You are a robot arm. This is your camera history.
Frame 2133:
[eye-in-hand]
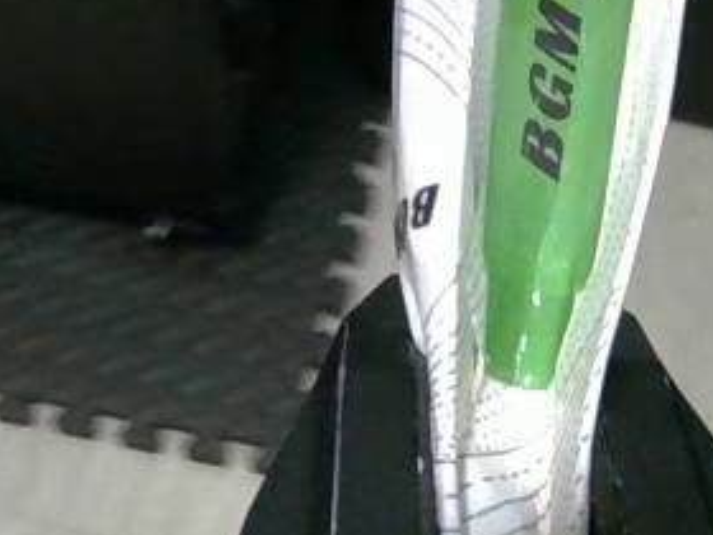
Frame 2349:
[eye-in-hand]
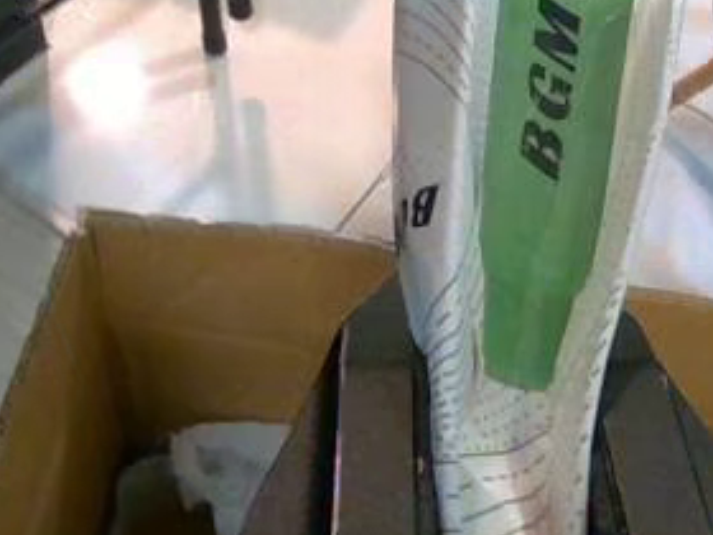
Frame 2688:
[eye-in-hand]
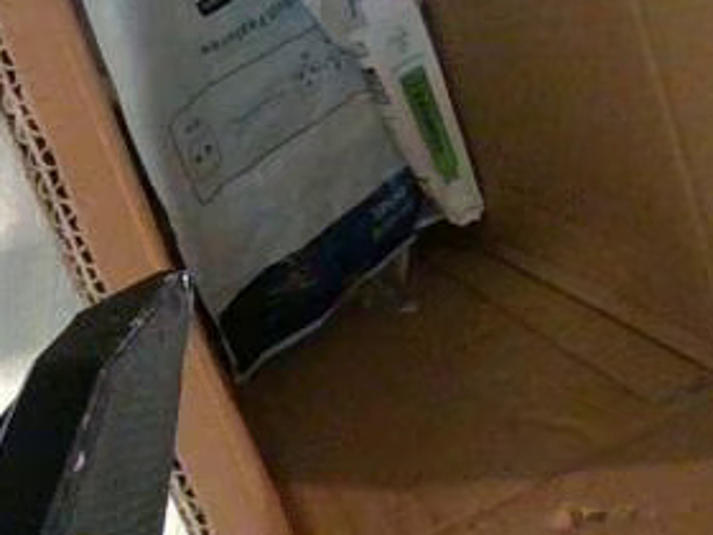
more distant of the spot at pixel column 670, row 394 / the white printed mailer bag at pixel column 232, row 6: the white printed mailer bag at pixel column 232, row 6
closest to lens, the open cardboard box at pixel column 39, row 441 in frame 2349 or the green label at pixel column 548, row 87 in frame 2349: the green label
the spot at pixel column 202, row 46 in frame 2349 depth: 106 cm
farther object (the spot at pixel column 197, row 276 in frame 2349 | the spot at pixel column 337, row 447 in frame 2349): the spot at pixel column 197, row 276 in frame 2349
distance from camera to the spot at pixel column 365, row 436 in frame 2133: 8 cm
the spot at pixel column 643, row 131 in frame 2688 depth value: 37 cm
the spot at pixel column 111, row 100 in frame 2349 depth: 101 cm
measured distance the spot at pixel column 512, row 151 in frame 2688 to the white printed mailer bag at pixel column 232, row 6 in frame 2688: 15 cm
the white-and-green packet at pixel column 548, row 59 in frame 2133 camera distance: 8 cm
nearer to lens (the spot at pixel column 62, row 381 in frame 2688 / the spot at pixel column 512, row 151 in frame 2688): the spot at pixel column 62, row 381 in frame 2688
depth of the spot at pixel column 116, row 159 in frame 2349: 98 cm
